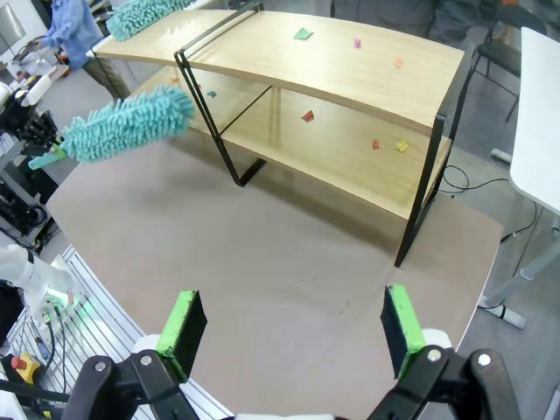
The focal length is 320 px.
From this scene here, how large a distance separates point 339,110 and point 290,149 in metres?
0.134

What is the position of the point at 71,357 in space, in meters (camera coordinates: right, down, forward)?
(-0.610, 0.411, 0.713)

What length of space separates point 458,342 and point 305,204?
1.375 ft

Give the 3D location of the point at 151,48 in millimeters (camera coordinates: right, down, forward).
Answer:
(-257, -335, 533)

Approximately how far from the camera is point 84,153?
554mm

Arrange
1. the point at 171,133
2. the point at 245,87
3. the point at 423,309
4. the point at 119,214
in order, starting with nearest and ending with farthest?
1. the point at 423,309
2. the point at 171,133
3. the point at 245,87
4. the point at 119,214

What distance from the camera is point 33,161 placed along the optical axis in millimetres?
550

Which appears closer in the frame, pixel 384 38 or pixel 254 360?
pixel 384 38

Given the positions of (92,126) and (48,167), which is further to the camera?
(48,167)

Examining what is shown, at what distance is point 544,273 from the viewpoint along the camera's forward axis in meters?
1.249

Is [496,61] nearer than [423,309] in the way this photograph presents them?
No

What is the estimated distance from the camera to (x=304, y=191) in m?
0.699

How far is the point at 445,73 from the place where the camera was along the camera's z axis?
13.02 inches

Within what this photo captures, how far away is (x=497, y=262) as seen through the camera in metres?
1.361

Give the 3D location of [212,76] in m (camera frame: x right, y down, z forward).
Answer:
(-0.178, -0.364, 0.755)

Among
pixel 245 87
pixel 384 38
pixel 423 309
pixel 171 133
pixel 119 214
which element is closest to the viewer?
pixel 384 38

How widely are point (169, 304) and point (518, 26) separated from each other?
2658mm

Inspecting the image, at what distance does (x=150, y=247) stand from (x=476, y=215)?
0.731 meters

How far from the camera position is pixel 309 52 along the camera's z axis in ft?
1.298

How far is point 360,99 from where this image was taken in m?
0.323

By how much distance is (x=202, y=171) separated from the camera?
79.2 centimetres

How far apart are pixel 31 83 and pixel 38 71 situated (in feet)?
0.379

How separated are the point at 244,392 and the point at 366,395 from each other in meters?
0.210
